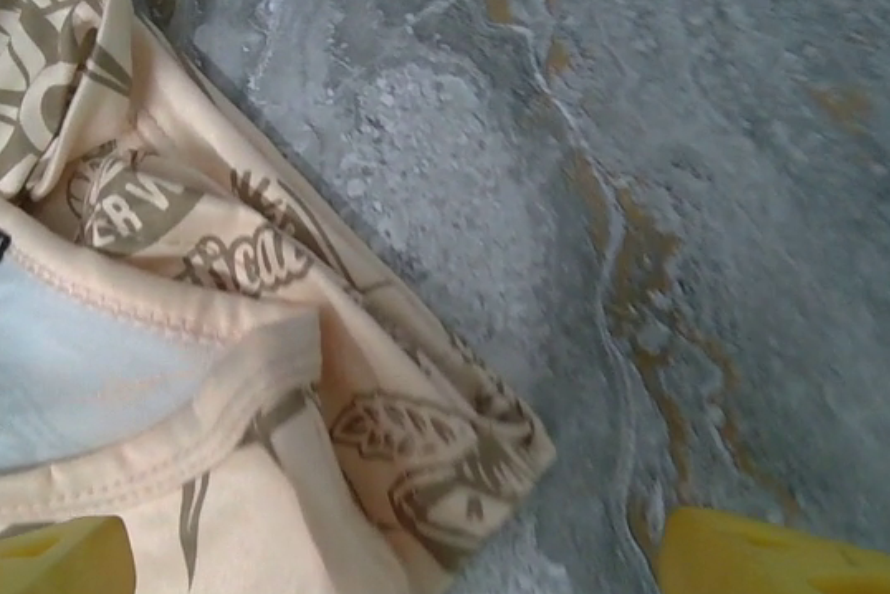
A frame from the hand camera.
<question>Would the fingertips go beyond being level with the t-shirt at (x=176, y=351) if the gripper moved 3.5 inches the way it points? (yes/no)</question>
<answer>Yes.</answer>
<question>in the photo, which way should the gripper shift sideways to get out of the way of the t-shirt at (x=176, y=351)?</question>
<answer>Right.</answer>
